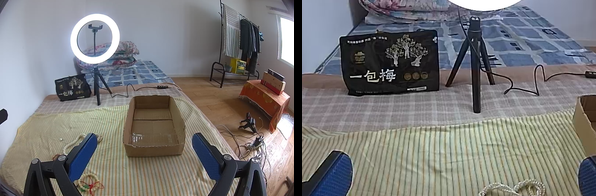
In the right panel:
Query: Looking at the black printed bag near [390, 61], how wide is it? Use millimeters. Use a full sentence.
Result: Width-wise, the black printed bag near [390, 61] comes in at 145 mm.
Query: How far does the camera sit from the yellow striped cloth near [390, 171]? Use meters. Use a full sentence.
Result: The estimated depth of the yellow striped cloth near [390, 171] from the camera is 0.414 m.
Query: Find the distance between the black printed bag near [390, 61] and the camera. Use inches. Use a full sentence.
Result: The black printed bag near [390, 61] sits 24.5 in from the camera.
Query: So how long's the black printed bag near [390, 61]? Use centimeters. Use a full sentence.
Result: At its longest, the black printed bag near [390, 61] measures roughly 23.3 cm.
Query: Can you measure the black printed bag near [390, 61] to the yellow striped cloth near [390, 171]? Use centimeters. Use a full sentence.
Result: Taking depth into account, the black printed bag near [390, 61] and the yellow striped cloth near [390, 171] are 28.5 cm apart.
